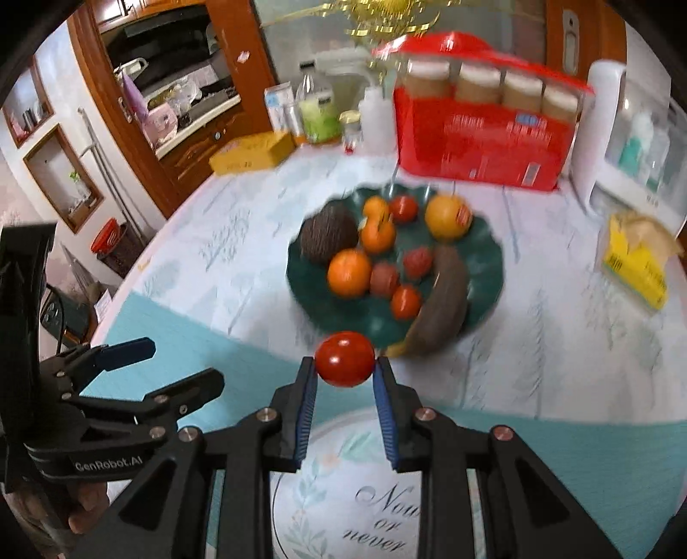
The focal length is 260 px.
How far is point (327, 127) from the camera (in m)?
0.451
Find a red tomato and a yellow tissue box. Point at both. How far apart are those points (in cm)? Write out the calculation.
Red tomato: at (344, 360), depth ≈ 11.4 cm
Yellow tissue box: at (256, 152), depth ≈ 45.3 cm
Difference across the image ≈ 36.5 cm
Depth difference = 45.3 - 11.4 = 33.9 cm
Total distance = √(difference across the image² + depth difference²) = √(36.5² + 33.9²) = 49.8 cm
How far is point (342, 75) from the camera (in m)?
0.368
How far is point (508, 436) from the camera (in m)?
0.061
